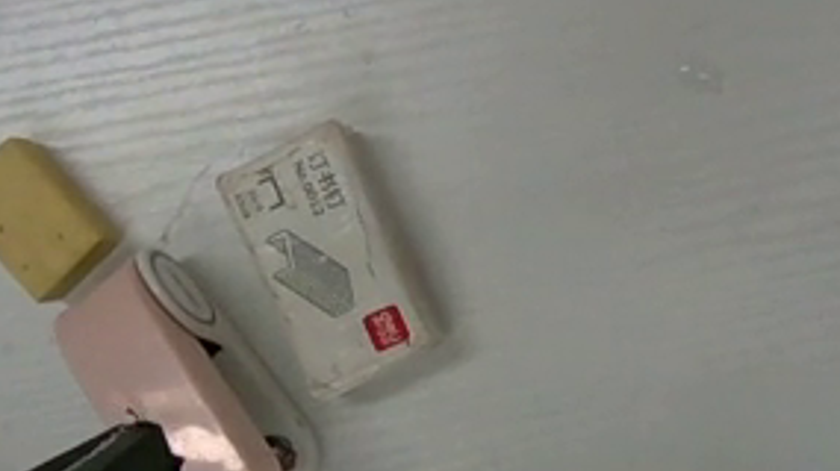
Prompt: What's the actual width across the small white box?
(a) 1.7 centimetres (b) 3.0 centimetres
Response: (b) 3.0 centimetres

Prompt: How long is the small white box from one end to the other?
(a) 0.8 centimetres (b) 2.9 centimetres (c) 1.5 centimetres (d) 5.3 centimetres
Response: (d) 5.3 centimetres

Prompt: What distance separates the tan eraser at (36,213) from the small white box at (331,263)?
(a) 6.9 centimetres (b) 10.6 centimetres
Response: (a) 6.9 centimetres

